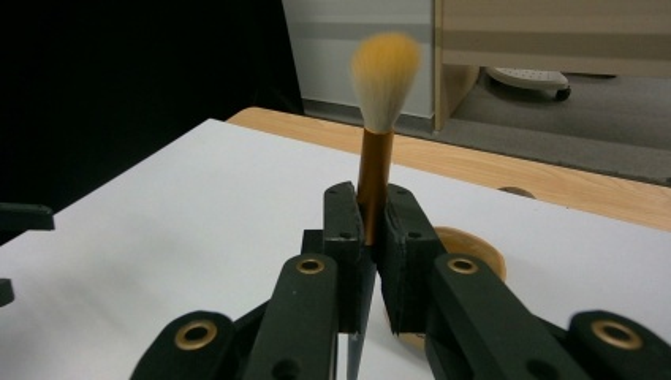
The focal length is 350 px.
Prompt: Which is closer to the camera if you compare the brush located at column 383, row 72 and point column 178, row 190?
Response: brush located at column 383, row 72

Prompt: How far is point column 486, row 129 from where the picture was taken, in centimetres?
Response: 155.4

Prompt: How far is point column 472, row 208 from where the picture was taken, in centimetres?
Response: 37.5

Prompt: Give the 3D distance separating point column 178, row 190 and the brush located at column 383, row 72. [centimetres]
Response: 48.4

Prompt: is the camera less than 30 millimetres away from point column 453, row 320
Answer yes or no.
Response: No

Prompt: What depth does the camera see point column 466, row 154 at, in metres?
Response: 0.481

